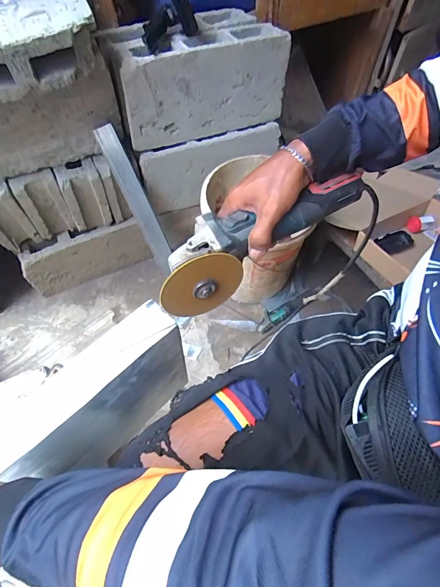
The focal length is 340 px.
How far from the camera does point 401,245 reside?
0.937m

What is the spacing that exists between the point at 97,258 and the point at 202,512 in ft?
3.126

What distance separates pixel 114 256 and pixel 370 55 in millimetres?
1151

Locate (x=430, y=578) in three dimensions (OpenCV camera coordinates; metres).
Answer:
(0.074, 0.100, 0.119)

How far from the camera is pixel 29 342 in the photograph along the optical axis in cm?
99.8

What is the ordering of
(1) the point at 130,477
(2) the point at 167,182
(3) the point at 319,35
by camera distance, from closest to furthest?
(1) the point at 130,477
(2) the point at 167,182
(3) the point at 319,35

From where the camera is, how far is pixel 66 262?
99.2cm

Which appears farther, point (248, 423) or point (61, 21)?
point (61, 21)

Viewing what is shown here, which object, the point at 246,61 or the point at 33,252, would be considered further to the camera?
the point at 33,252

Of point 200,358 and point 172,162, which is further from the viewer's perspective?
point 200,358

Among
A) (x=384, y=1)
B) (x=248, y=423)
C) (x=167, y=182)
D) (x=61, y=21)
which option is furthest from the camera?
(x=384, y=1)

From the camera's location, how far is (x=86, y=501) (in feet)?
0.774

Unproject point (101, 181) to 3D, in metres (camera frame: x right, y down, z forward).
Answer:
(-0.290, -0.273, 0.829)

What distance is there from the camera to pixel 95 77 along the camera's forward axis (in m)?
0.682

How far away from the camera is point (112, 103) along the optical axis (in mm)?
804

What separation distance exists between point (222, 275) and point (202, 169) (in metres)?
0.609

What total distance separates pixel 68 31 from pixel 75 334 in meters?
0.739

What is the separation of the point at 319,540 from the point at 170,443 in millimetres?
265

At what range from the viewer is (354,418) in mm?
344

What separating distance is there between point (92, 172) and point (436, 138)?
0.709 meters

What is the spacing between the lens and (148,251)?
1.117 meters

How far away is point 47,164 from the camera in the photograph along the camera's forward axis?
2.617 feet

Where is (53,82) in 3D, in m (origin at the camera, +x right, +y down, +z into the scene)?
(-0.304, -0.383, 0.618)
